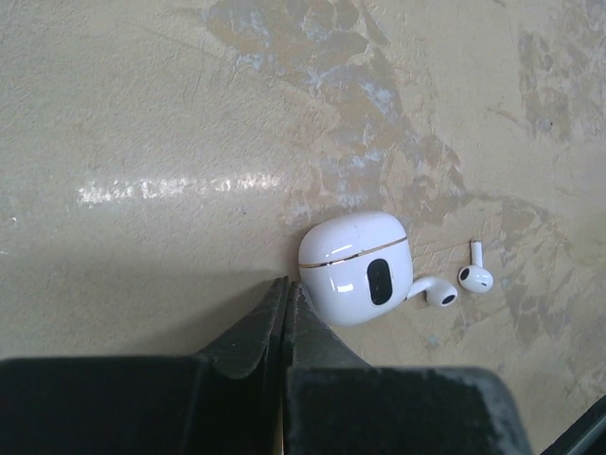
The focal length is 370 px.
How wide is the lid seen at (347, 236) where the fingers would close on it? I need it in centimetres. 1.7 cm
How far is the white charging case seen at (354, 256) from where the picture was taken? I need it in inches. 5.7 in
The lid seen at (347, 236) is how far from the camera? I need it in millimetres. 145 mm
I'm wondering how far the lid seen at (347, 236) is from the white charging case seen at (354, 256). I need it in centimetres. 0.8 cm
